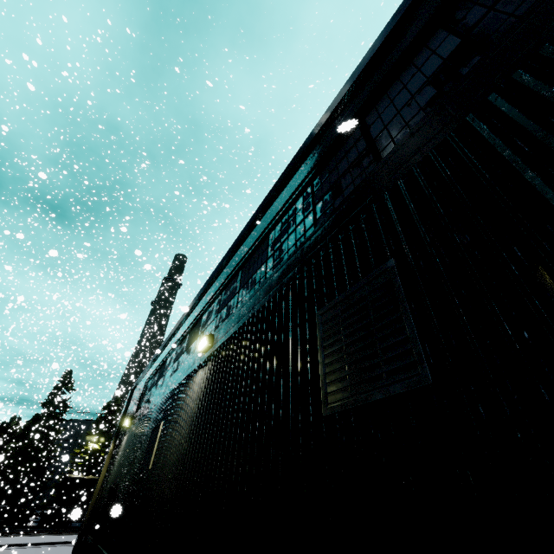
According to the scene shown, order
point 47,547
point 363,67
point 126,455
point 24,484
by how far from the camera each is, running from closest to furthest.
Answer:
point 363,67 → point 126,455 → point 47,547 → point 24,484

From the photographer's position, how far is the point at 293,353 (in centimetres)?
306

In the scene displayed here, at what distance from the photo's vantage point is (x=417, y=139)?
8.50 ft

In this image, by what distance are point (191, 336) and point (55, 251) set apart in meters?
4.16

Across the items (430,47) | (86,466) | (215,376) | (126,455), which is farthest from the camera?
(86,466)

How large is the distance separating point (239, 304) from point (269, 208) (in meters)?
2.14

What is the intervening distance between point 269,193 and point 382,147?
113 inches

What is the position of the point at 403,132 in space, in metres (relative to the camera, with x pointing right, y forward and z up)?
(1.40, 3.07, 1.61)

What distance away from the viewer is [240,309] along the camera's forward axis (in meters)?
5.16

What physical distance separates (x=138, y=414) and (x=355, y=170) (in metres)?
12.1

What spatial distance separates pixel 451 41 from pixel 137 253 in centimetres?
621

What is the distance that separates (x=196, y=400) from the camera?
544 centimetres

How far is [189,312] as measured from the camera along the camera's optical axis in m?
9.34

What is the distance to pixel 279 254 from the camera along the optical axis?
4.91 metres

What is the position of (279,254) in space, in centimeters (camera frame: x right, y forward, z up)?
(4, 489, 39)

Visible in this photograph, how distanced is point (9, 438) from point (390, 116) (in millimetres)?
69096

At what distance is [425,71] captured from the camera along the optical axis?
3.14 metres

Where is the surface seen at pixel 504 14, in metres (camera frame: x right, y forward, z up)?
(2.00, 2.44, 2.31)

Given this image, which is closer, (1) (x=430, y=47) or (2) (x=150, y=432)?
(1) (x=430, y=47)

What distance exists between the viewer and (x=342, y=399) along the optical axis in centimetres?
218

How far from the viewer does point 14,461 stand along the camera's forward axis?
38.3 meters

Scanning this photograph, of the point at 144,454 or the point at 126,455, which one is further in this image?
the point at 126,455
